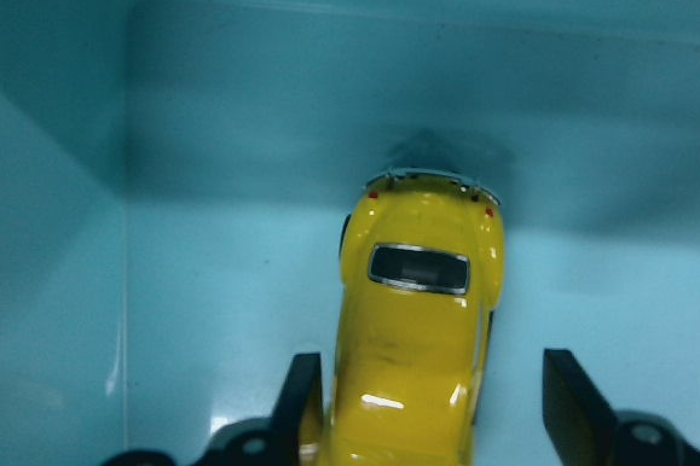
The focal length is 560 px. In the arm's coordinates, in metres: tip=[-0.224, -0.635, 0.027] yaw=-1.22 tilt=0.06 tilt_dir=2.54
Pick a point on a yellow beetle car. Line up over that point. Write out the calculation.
Yellow beetle car: at (418, 345)
Going straight down, the gripper lands at: (432, 382)
Gap right in the picture ≈ -0.004 m
Gap up in the picture ≈ 0.016 m
Picture right, in the arm's axes = (cos(yaw), sin(yaw)) = (cos(-1.22), sin(-1.22)) = (0.344, -0.939)
Picture up, in the arm's axes = (-sin(yaw), cos(yaw)) = (0.939, 0.344)
Move = gap right * picture right + gap up * picture up = -0.004 * (0.344, -0.939) + 0.016 * (0.939, 0.344) = (0.014, 0.009) m
Goal = tip + move = (-0.224, -0.635) + (0.014, 0.009) = (-0.210, -0.626) m
Distance to move = sqrt(0.014^2 + 0.009^2) = 0.017 m
Lined up before moving (within 0.02 m)? 0.017 < 0.02, so yes
